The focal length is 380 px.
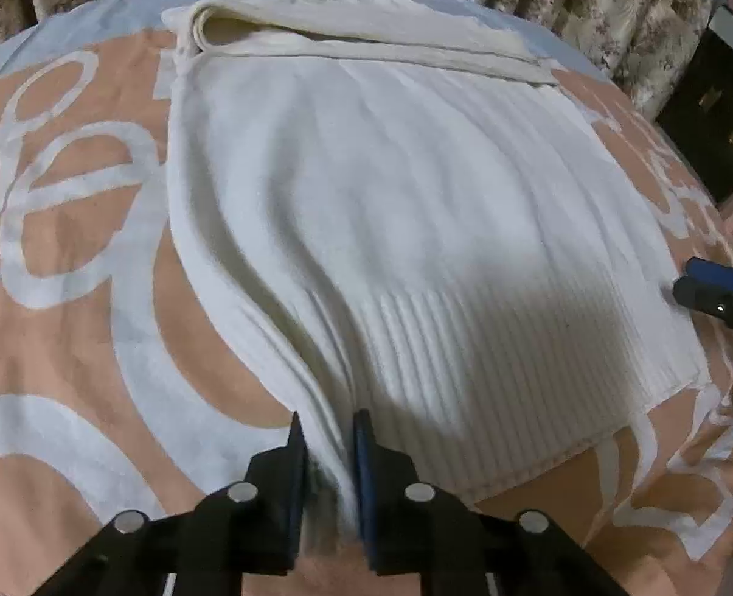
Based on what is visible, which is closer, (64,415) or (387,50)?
(64,415)

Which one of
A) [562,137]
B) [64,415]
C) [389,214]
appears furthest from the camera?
[562,137]

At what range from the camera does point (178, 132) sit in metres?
0.182

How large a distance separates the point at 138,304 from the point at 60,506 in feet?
0.295

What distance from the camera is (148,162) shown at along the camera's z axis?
0.573 ft

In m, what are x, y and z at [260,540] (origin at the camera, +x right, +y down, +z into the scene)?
(-0.021, 0.049, 0.062)

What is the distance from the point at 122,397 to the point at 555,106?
1.399 ft

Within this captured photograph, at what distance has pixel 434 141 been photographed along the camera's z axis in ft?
0.733

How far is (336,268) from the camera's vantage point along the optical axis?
0.159 m

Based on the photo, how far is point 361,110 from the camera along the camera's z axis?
0.227 m

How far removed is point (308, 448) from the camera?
104 mm

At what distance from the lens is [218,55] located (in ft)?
0.788

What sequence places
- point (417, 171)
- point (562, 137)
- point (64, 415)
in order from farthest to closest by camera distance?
point (562, 137) > point (417, 171) > point (64, 415)

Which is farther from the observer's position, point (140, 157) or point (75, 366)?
point (140, 157)

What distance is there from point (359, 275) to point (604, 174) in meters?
0.261

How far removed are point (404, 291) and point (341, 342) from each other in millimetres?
40

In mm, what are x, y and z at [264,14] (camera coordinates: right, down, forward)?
(-77, -240, 240)

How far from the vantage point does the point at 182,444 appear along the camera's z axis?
0.113m

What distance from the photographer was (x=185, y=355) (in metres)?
0.129

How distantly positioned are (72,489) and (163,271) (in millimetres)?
99

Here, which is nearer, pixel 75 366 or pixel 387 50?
pixel 75 366

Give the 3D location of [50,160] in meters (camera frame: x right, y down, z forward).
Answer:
(-0.199, -0.095, 0.165)

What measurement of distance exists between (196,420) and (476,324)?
0.122m
